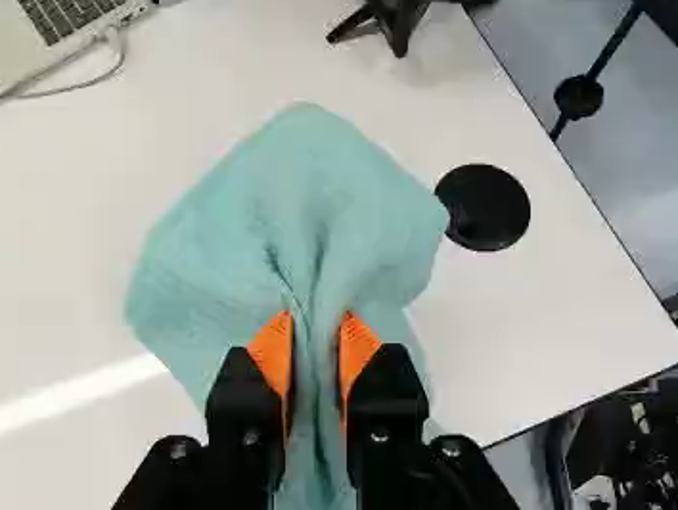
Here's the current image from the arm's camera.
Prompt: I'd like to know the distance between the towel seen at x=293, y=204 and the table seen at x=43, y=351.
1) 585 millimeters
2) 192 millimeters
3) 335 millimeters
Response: 3

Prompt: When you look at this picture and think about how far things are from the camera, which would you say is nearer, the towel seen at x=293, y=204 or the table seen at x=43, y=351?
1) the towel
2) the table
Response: 1

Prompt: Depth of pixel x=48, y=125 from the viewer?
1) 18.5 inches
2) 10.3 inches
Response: 1

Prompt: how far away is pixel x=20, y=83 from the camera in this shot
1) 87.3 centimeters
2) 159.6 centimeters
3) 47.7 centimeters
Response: 3

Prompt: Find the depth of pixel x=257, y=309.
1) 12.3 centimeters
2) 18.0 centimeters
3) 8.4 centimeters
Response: 2

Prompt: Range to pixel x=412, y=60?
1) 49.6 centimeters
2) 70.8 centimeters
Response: 1

